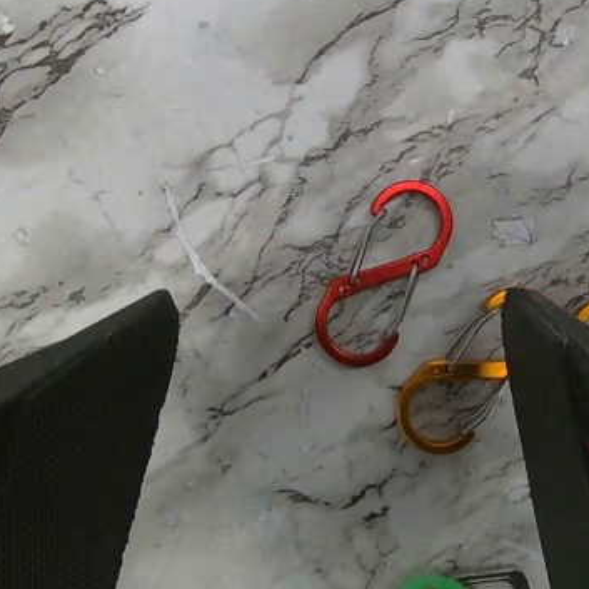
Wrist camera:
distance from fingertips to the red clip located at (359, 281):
0.02 meters
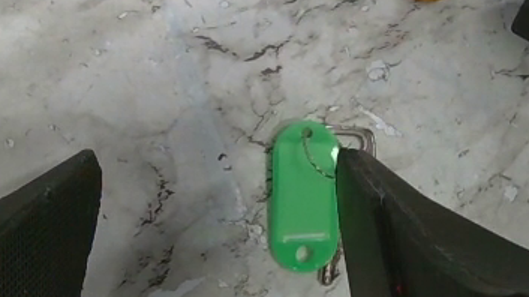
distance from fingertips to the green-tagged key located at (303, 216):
0.05 meters
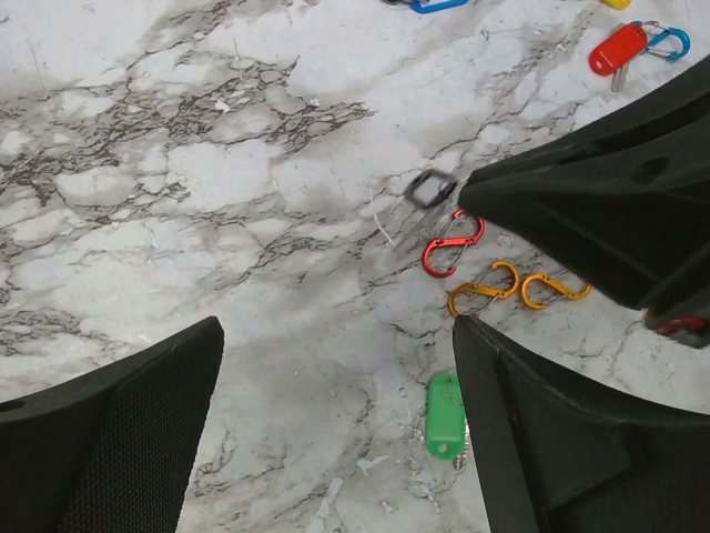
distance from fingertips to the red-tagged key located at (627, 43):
0.31 meters
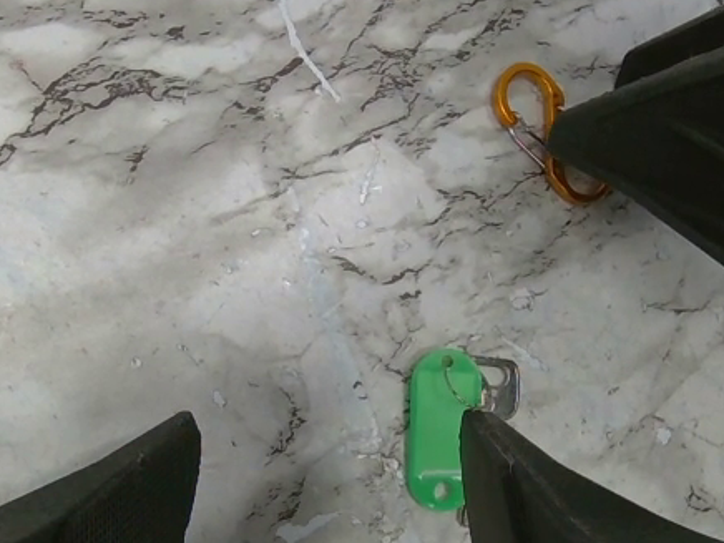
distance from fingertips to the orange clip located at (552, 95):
0.13 meters
